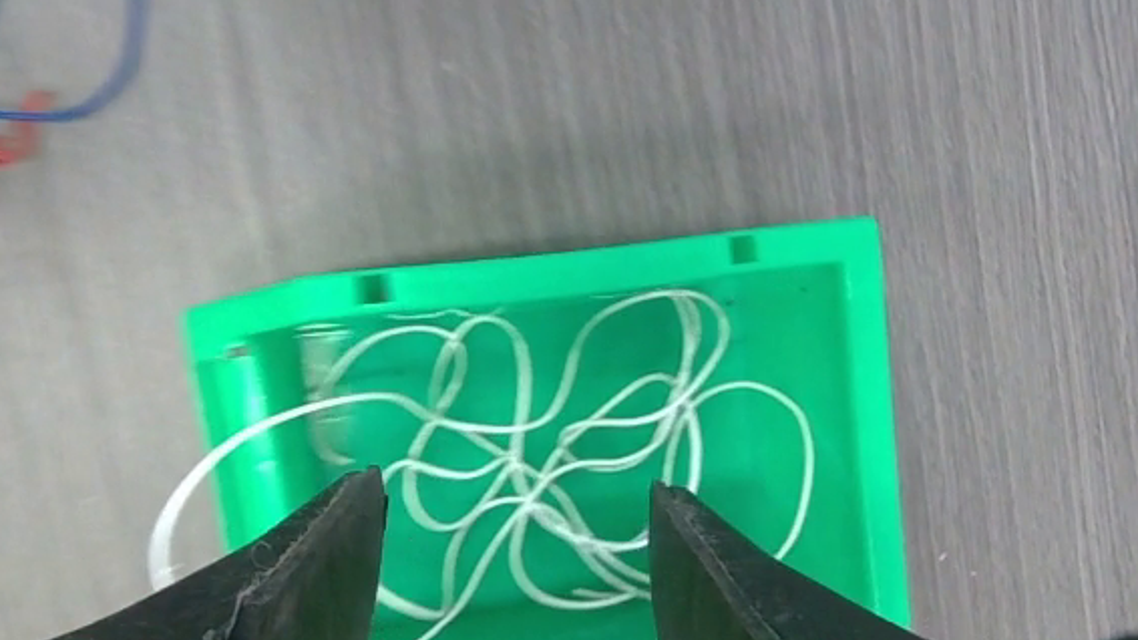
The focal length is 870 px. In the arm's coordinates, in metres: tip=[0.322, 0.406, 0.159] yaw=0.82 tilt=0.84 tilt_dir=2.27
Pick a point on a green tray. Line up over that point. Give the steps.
Green tray: at (859, 417)
Going straight down, the gripper lands at: (465, 431)
Offset right in the image: about 0.095 m
Offset up in the image: about 0.009 m
Image right, in the arm's axes = (cos(yaw), sin(yaw)) = (cos(0.82), sin(0.82)) = (0.682, 0.731)
Image up, in the arm's axes = (-sin(yaw), cos(yaw)) = (-0.731, 0.682)
Move = offset right * image right + offset up * image up = 0.095 * (0.682, 0.731) + 0.009 * (-0.731, 0.682) = (0.058, 0.076) m
Target = tip + move = (0.322, 0.406) + (0.058, 0.076) = (0.380, 0.482) m
Distance to move = sqrt(0.058^2 + 0.076^2) = 0.096 m
Lined up to begin with (within 0.02 m)? 0.096 >= 0.02, so no
